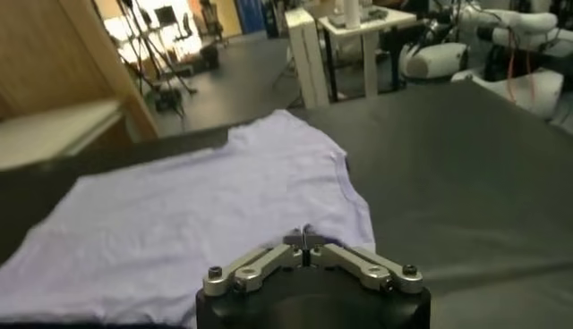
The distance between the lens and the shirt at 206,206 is 19 in.
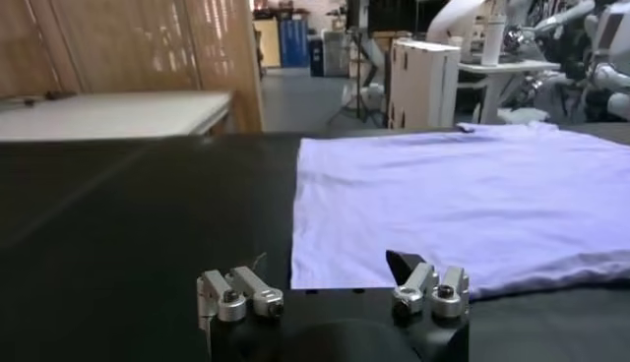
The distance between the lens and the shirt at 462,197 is 17 in.
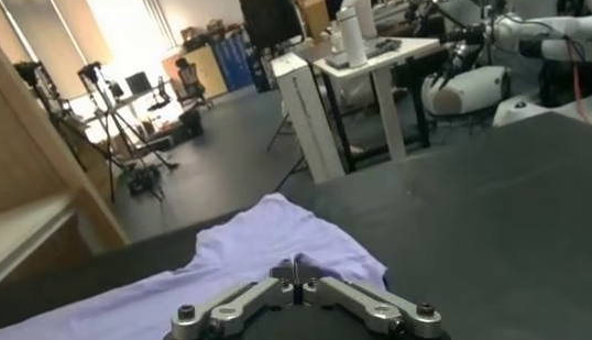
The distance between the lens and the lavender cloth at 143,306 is 17 in.
